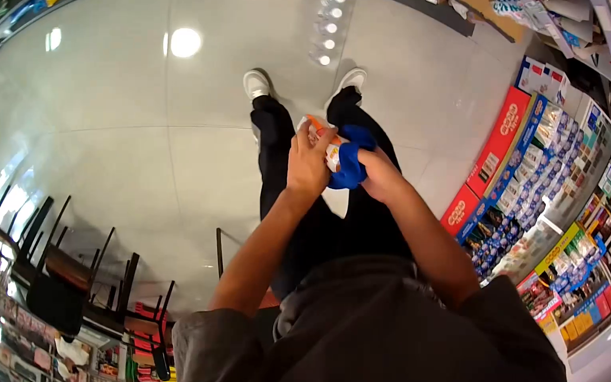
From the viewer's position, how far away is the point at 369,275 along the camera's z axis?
0.414m

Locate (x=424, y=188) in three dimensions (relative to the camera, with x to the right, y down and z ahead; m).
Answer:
(0.896, -0.023, 1.691)

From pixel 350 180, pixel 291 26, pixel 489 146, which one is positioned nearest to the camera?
pixel 350 180

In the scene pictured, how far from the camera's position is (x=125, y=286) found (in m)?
1.334

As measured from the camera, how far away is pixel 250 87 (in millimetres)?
953

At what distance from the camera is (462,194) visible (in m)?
1.677

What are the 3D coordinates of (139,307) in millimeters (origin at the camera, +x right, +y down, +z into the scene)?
(-1643, 1143, 1789)

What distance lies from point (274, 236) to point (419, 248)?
0.823ft

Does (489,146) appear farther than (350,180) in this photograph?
Yes

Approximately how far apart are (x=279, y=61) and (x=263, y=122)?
354 mm

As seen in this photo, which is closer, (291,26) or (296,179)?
(296,179)

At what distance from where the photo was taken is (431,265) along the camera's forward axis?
374mm

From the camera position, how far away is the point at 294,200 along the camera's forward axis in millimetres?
443

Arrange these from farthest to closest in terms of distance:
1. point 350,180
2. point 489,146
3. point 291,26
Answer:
point 489,146 → point 291,26 → point 350,180

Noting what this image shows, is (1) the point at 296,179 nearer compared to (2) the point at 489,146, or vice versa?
(1) the point at 296,179

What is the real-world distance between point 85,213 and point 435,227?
2.088 meters

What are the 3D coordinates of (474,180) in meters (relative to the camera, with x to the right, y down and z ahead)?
(1.291, -0.083, 1.544)

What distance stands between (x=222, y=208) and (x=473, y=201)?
1775 millimetres

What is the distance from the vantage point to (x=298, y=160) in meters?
0.466

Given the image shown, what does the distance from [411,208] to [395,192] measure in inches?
1.50

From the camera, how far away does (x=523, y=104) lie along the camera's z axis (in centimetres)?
109.7

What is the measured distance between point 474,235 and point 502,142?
0.748m

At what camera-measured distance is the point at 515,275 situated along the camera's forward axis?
1563 mm
